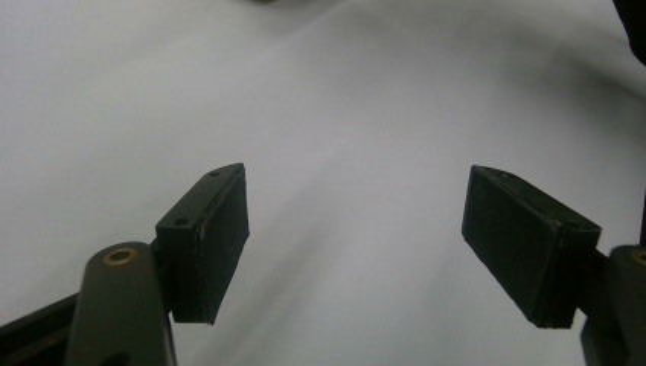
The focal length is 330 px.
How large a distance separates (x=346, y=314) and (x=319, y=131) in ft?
0.348

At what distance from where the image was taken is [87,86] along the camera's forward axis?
186mm

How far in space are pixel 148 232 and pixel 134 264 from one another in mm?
98

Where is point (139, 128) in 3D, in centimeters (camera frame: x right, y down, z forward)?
(-10.0, -3.0, 18.0)

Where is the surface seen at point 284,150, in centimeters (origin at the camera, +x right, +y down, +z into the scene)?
(-2.3, -1.9, 19.2)

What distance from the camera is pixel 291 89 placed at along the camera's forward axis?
0.708 ft

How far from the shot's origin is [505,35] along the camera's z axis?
11.64 inches

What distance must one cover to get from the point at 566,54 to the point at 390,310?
0.295 metres

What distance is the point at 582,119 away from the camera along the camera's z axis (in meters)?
0.260

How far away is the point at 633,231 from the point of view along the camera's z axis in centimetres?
21.4

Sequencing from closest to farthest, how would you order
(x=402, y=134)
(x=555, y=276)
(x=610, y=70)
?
(x=555, y=276)
(x=402, y=134)
(x=610, y=70)

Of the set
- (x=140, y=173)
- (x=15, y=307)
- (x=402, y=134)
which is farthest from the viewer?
(x=402, y=134)

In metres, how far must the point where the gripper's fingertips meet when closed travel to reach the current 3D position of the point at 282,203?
0.071

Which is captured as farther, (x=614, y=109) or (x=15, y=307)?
(x=614, y=109)

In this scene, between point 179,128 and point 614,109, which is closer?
point 179,128

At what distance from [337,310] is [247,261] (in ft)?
0.158

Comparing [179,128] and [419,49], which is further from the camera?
[419,49]

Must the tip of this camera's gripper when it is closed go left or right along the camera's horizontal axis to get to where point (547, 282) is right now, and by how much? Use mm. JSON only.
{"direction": "right", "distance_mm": 39}

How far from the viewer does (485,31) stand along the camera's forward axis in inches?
11.54

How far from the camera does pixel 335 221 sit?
176 millimetres

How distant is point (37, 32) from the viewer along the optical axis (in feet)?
0.647

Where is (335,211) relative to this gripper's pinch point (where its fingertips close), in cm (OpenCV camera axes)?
(-0.3, 1.3, 6.8)

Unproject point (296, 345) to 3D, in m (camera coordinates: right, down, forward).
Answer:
(-0.012, 0.071, 0.143)

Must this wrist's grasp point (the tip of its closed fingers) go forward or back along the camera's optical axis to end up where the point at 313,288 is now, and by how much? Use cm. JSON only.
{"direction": "forward", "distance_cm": 4.5}

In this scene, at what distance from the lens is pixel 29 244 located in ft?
0.464

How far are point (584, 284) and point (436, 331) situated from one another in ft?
0.336

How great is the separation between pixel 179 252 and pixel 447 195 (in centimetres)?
16.6
